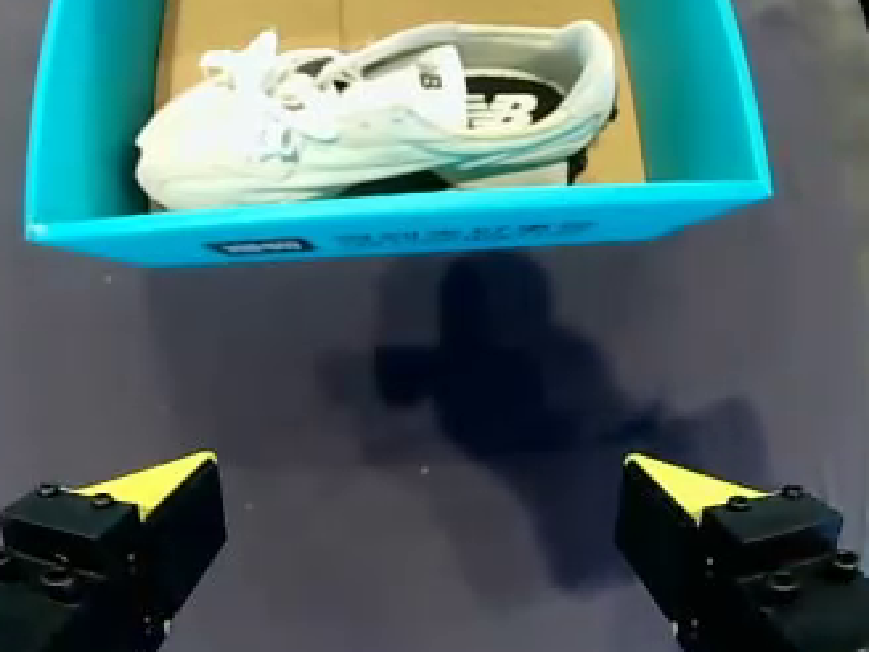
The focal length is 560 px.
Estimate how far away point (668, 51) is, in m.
0.32
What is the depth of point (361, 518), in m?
0.35
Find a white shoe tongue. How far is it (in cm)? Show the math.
Location: (425, 86)
Opposite edges: (351, 87), (464, 87)
Span in pixels = 464 − 351 = 113 px
True span ≈ 5.9 cm
Distance from the camera = focal length × true span ÷ span in pixels = 560 × 5.9 ÷ 113 = 29.2 cm
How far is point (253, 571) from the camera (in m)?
0.34
